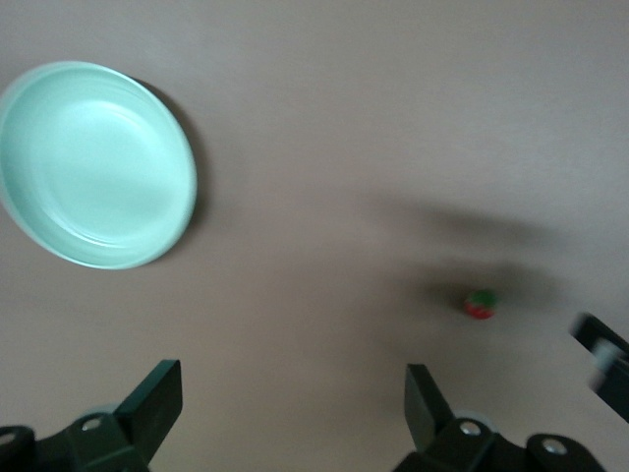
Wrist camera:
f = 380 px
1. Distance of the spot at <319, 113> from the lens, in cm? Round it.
37
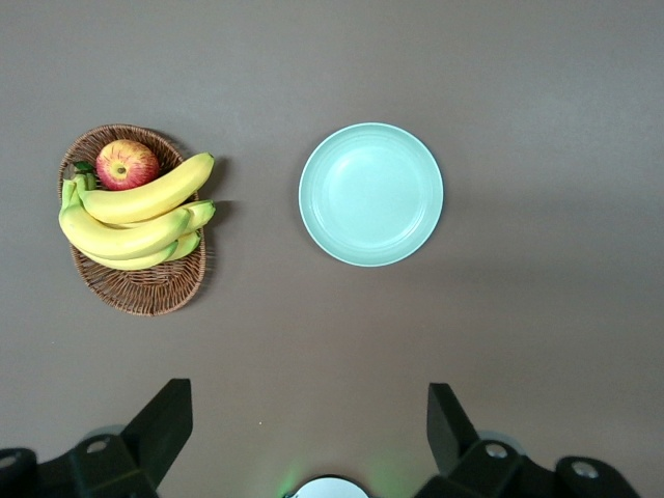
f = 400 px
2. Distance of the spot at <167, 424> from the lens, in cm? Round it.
13
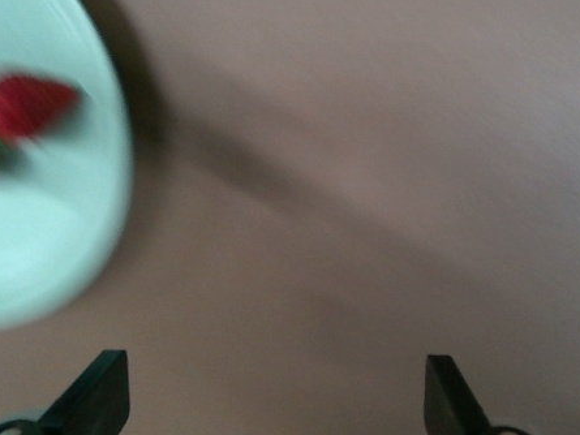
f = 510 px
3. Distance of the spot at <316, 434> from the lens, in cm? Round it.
29
